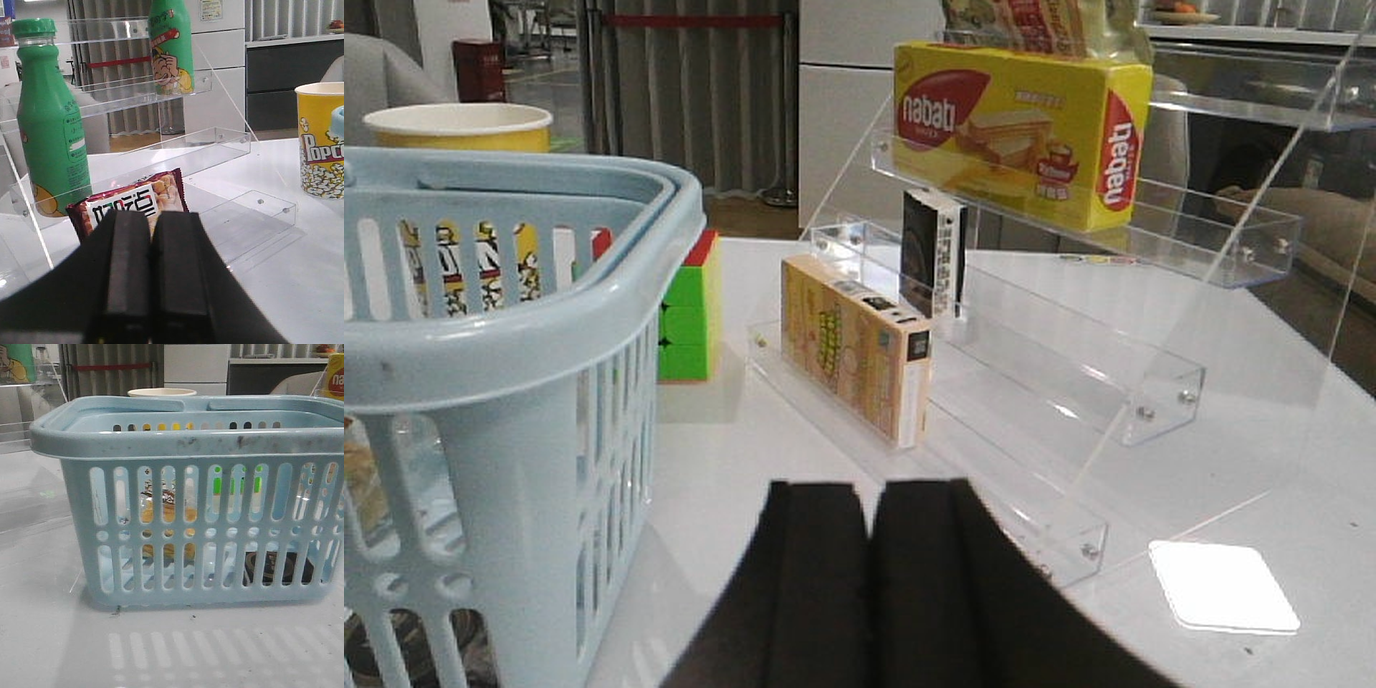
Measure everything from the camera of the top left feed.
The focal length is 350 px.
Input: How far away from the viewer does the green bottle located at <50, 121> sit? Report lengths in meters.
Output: 0.348 meters.
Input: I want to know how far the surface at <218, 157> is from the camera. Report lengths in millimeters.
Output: 511 millimeters.
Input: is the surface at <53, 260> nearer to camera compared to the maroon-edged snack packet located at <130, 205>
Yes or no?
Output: No.
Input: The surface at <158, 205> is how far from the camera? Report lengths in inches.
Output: 15.7 inches.
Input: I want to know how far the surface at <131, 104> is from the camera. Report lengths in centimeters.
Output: 47.6 centimeters.
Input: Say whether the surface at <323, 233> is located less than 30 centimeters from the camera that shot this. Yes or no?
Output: No.
